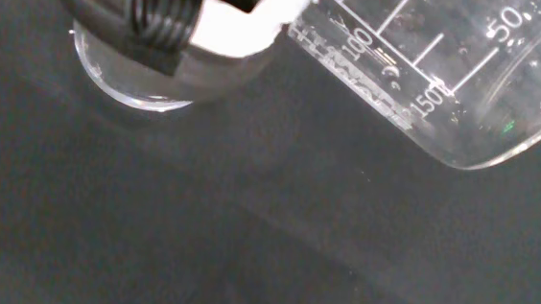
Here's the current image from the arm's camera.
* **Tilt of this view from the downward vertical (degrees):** 24
